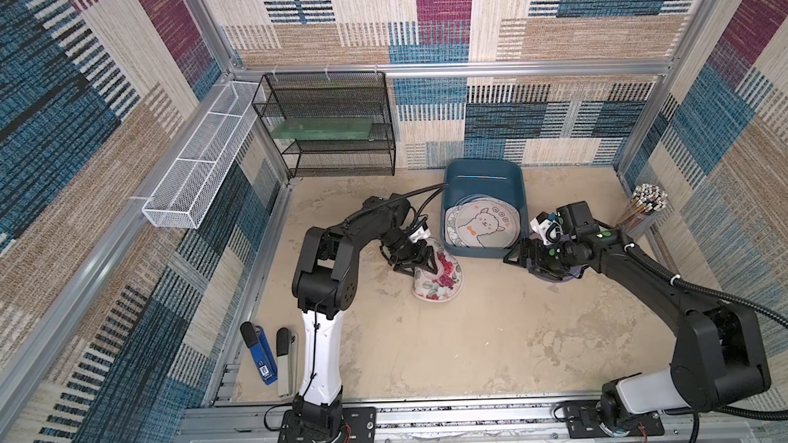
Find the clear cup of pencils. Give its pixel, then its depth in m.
(648, 199), 0.899 m
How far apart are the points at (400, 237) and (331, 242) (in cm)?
26.7
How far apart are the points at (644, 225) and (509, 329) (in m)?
0.471
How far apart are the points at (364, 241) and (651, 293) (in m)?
0.484
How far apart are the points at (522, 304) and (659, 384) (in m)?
0.398
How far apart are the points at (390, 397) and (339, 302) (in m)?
0.358
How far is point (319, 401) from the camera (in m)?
0.637
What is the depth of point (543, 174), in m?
1.224
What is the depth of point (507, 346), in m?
0.857
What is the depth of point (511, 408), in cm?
78.7
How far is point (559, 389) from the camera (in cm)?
79.8
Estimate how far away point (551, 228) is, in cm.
81.1
